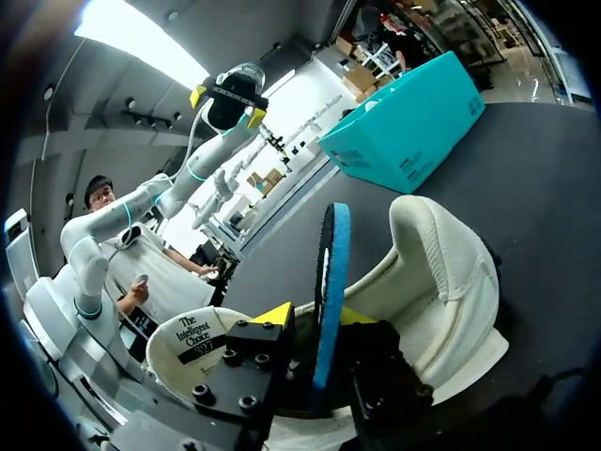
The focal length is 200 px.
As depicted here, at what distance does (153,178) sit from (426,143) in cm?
81.1

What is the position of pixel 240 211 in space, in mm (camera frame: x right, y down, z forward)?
(-1814, -487, 4673)

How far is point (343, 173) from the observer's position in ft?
2.112

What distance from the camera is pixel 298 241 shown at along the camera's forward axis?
509 mm

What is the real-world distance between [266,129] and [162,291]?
4.480ft

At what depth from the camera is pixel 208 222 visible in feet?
5.959

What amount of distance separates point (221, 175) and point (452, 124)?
56.16 inches

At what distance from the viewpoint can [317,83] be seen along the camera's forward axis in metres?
3.771

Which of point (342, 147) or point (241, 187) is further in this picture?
point (241, 187)

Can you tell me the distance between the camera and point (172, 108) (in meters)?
2.452

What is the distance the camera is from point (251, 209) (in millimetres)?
4581

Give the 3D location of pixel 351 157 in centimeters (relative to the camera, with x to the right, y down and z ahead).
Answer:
(7.9, -15.4, 38.5)

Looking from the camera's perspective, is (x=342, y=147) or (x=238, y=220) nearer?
(x=342, y=147)

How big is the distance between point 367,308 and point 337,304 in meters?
0.068

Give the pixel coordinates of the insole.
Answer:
(329, 272)

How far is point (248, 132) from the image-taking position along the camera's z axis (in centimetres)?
47.2

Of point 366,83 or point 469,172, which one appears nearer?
point 469,172

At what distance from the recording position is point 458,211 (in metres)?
0.182
